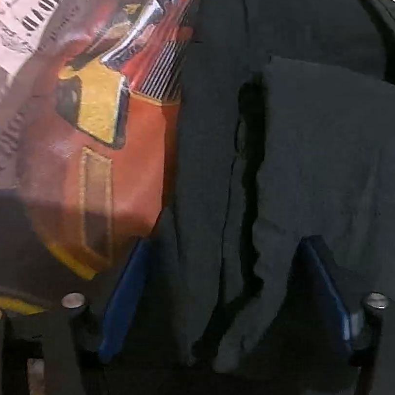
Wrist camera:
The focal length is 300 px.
Estimate how far from the lens the large black garment at (348, 155) is. Measure in centimetres. No need to be exact.
Answer:
Looks like 11 cm.
Estimate how far from the lens the spot at pixel (138, 84) is. Measure in centimetres. No need to be exact.
Answer:
Looks like 15 cm.
Estimate how far from the lens the spot at pixel (329, 49) is. Measure in centimetres. No need to be exact.
Answer:
Looks like 13 cm.
Estimate how far from the lens the spot at pixel (129, 45) is. Measure in centimetres. No need to be exact.
Answer:
Looks like 15 cm.
